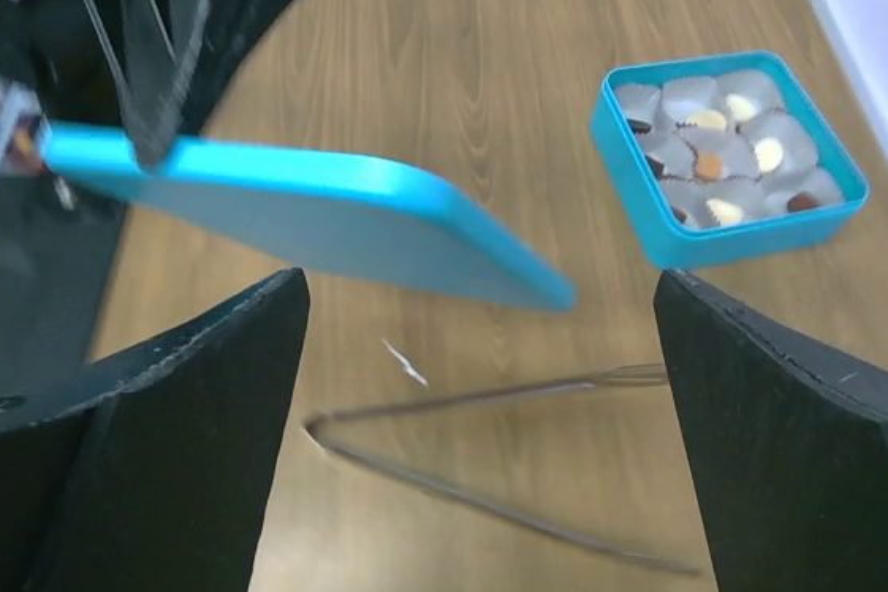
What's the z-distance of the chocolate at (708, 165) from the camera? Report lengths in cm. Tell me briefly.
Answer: Looking through the camera, the chocolate at (708, 165) is about 59.4 cm away.
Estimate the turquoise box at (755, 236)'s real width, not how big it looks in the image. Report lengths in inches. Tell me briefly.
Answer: The real-world width of the turquoise box at (755, 236) is close to 8.2 in.
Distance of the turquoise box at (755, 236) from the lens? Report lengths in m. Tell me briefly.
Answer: The turquoise box at (755, 236) sits 0.552 m from the camera.
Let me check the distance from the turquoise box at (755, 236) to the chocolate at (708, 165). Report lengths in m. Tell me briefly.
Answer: Going straight from the turquoise box at (755, 236) to the chocolate at (708, 165) covers 0.086 m.
